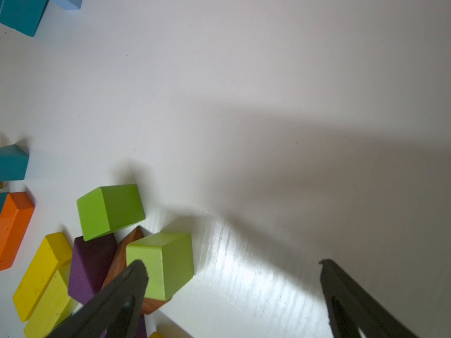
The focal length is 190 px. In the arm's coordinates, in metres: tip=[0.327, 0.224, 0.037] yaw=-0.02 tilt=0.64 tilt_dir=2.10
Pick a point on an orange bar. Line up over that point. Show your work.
Orange bar: pixel (17, 209)
Spot straight below the gripper: (246, 251)
Error right in the picture ≈ -0.246 m
Error up in the picture ≈ 0.010 m
Picture right, in the arm's axes = (cos(yaw), sin(yaw)) = (cos(-0.02), sin(-0.02)) = (1.000, -0.020)
Picture up, in the arm's axes = (-sin(yaw), cos(yaw)) = (0.020, 1.000)
Move = error right × picture right + error up × picture up = -0.246 × (1.000, -0.020) + 0.010 × (0.020, 1.000) = (-0.246, 0.015) m
New position = tip + move = (0.327, 0.224) + (-0.246, 0.015) = (0.081, 0.239) m
Length of the move = √((-0.246)² + 0.015²) = 0.246 m
Lined up before moving (within 0.02 m)? 0.246 ≥ 0.02, so no
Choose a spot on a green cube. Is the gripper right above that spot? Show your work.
Green cube: pixel (109, 207)
Spot straight below the gripper: (246, 251)
Error right in the picture ≈ -0.090 m
Error up in the picture ≈ 0.024 m
Picture right, in the arm's axes = (cos(yaw), sin(yaw)) = (cos(-0.02), sin(-0.02)) = (1.000, -0.020)
Picture up, in the arm's axes = (-sin(yaw), cos(yaw)) = (0.020, 1.000)
Move = error right × picture right + error up × picture up = -0.090 × (1.000, -0.020) + 0.024 × (0.020, 1.000) = (-0.090, 0.026) m
New position = tip + move = (0.327, 0.224) + (-0.090, 0.026) = (0.237, 0.250) m
Length of the move = √((-0.090)² + 0.026²) = 0.094 m
Lined up (within 0.02 m)? 0.094 ≥ 0.02, so no
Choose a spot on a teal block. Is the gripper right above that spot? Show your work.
Teal block: pixel (0, 164)
Spot straight below the gripper: (246, 251)
Error right in the picture ≈ -0.264 m
Error up in the picture ≈ 0.055 m
Picture right, in the arm's axes = (cos(yaw), sin(yaw)) = (cos(-0.02), sin(-0.02)) = (1.000, -0.020)
Picture up, in the arm's axes = (-sin(yaw), cos(yaw)) = (0.020, 1.000)
Move = error right × picture right + error up × picture up = -0.264 × (1.000, -0.020) + 0.055 × (0.020, 1.000) = (-0.263, 0.060) m
New position = tip + move = (0.327, 0.224) + (-0.263, 0.060) = (0.064, 0.284) m
Length of the move = √((-0.263)² + 0.060²) = 0.270 m
Lined up (within 0.02 m)? 0.270 ≥ 0.02, so no
